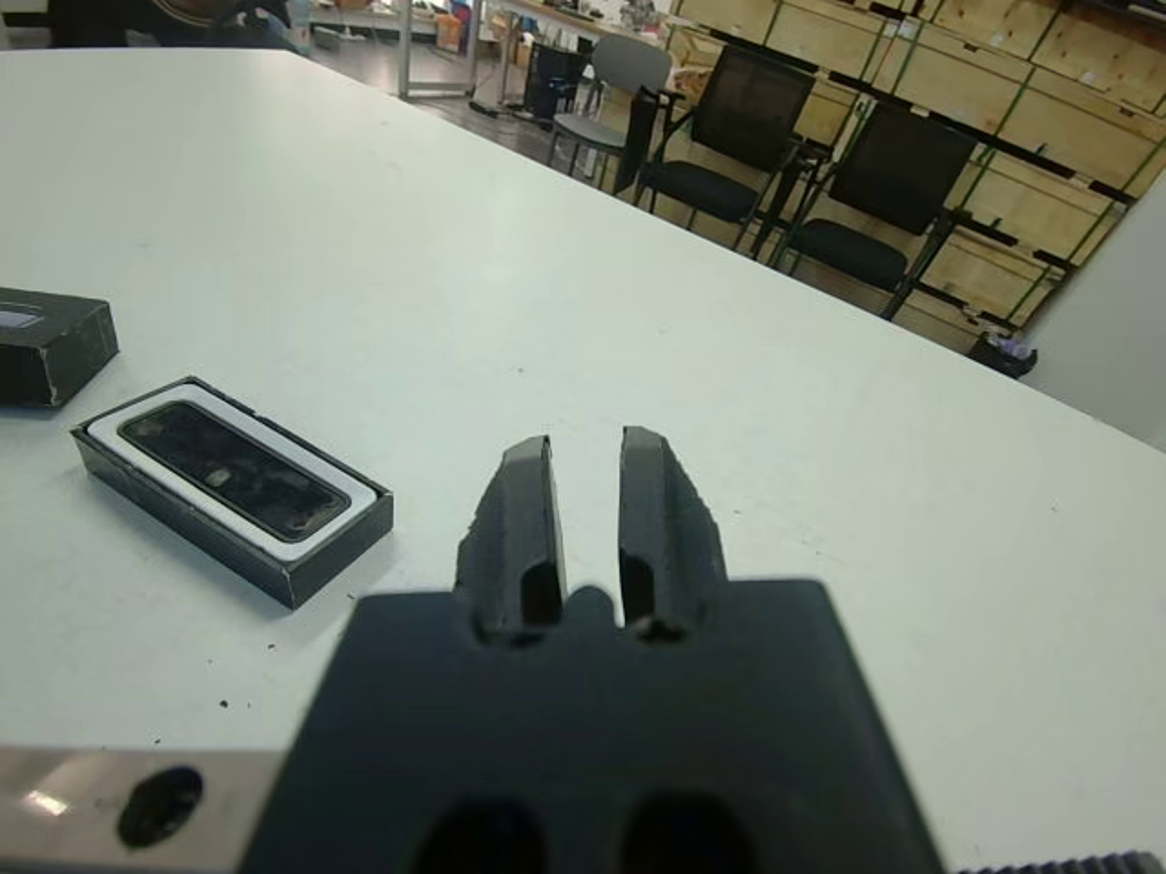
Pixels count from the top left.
Operator: distance camera the box
Answer in meters. A rough figure will do. Format: JSON
Robot: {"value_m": 0.18}
Operator: Quick check: width of the box? Answer in meters. A rough figure will do. Format: JSON
Robot: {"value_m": 0.05}
Operator: How long is the box at its longest point? Answer in meters. A rough figure will do. Format: JSON
Robot: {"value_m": 0.11}
